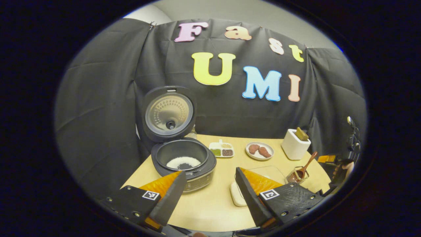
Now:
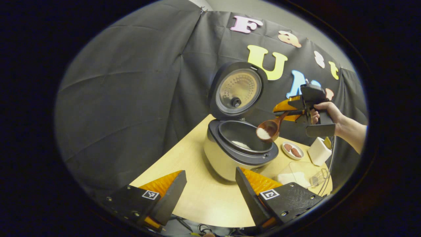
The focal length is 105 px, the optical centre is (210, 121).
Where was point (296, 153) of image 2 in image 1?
[264, 153]
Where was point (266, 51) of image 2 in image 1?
[211, 55]
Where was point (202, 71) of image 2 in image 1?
hidden
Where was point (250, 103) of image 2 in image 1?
[187, 120]
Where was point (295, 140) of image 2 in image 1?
[264, 136]
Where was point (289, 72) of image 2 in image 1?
[241, 69]
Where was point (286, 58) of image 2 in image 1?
[234, 56]
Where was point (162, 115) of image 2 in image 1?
[131, 140]
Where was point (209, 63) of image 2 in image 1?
[158, 83]
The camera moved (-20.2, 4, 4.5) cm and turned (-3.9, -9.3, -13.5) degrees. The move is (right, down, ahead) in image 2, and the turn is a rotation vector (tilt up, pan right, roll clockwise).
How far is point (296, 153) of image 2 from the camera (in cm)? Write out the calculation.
In image 1: (264, 153)
Lens distortion: too large to triangulate
Depth: about 52.8 cm
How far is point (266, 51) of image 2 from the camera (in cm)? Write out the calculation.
In image 1: (211, 55)
Lens distortion: too large to triangulate
Depth: about 57.5 cm
